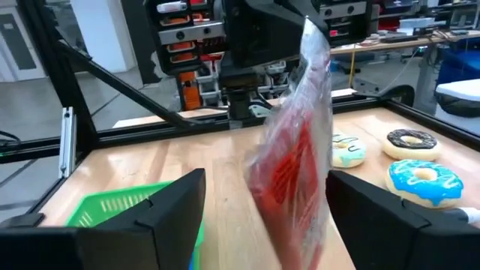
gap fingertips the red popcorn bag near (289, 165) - 2 cm
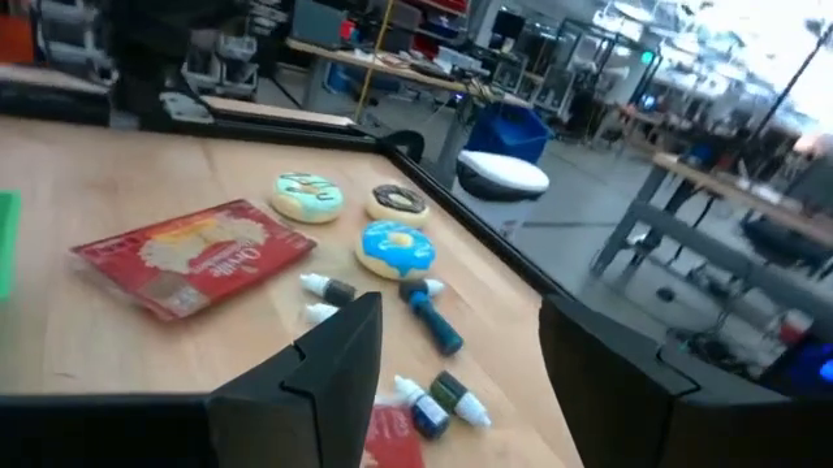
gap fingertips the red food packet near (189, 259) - 30 cm
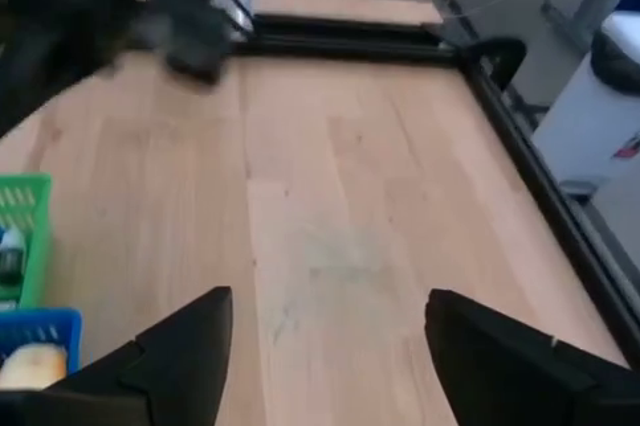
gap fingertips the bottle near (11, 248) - 30 cm
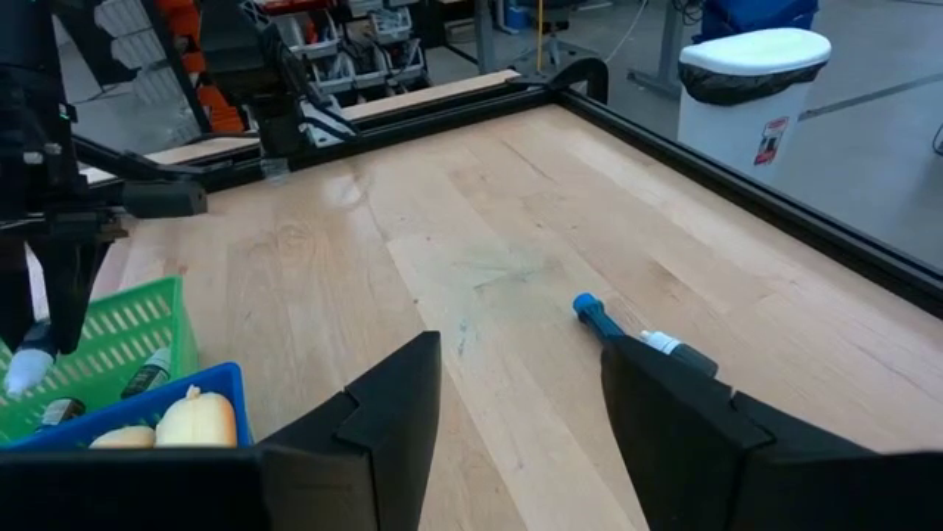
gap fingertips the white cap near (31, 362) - 29 cm
